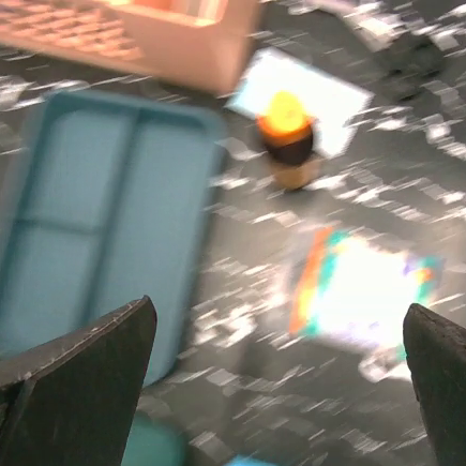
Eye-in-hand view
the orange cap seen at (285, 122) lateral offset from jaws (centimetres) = right: 0.3
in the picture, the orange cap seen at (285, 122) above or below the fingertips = above
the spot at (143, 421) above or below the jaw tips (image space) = below
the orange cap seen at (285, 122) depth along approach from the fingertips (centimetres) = 14.2
